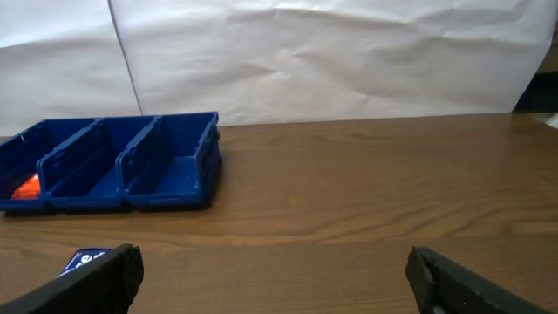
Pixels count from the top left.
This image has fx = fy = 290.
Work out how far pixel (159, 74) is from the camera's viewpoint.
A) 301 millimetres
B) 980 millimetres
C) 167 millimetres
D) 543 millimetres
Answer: D) 543 millimetres
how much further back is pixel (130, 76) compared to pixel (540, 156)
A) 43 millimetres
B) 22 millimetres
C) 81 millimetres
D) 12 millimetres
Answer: C) 81 millimetres
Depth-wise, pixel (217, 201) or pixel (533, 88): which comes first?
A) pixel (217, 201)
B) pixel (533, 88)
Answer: A) pixel (217, 201)
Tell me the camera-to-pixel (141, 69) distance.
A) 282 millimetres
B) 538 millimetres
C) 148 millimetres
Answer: B) 538 millimetres
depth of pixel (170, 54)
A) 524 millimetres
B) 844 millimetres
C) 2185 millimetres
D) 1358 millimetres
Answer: A) 524 millimetres
